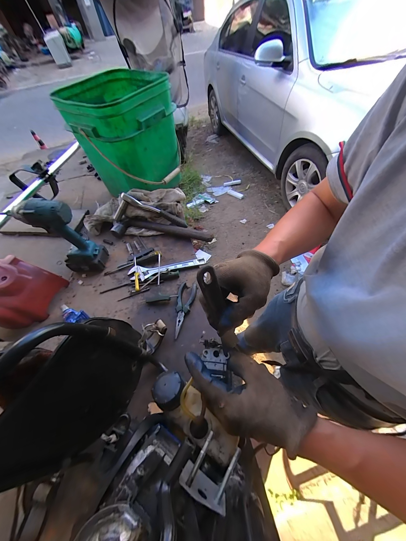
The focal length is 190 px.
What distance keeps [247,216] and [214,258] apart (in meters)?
0.611

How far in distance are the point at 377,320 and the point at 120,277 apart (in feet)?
2.026

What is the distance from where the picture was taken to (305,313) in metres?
0.392

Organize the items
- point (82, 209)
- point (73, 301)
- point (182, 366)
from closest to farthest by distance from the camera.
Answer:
point (182, 366) < point (73, 301) < point (82, 209)

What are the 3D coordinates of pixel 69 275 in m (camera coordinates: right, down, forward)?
(-0.446, 0.017, 0.648)

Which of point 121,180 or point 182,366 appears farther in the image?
point 121,180

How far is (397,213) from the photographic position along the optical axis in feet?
0.712

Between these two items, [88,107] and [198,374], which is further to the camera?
[88,107]

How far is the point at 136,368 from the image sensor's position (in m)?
0.397

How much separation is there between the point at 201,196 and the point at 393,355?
2.206 m

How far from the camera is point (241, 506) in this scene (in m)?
0.193

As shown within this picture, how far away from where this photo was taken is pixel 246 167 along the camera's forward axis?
8.223ft

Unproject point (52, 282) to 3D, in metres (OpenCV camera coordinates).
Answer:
(-0.445, 0.035, 0.573)

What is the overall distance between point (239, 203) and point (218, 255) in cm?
75.3

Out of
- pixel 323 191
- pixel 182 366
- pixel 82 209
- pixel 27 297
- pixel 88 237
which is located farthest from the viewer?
pixel 82 209

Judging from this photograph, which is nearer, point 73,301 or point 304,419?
point 304,419

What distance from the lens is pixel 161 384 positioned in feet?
0.890

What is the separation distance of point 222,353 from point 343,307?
17.8 cm

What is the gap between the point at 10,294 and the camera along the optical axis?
1.640 feet

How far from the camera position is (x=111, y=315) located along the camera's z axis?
550 millimetres

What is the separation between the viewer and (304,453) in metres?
0.221

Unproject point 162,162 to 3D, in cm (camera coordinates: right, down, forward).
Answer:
(-15.4, -41.0, 73.1)

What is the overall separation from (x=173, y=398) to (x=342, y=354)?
0.808 feet
